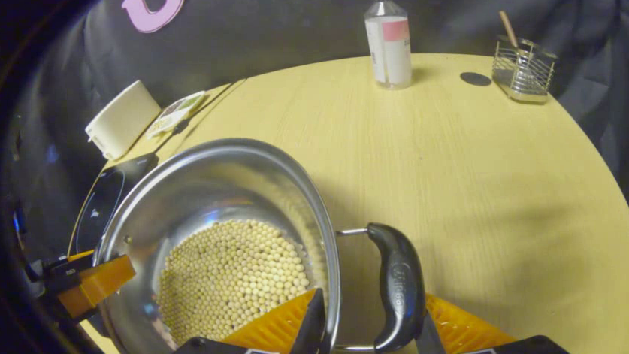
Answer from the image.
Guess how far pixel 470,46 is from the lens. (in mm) 370 mm
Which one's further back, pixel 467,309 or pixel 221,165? pixel 221,165
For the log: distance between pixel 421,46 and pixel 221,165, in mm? 475 mm
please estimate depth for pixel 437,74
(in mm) 352 mm
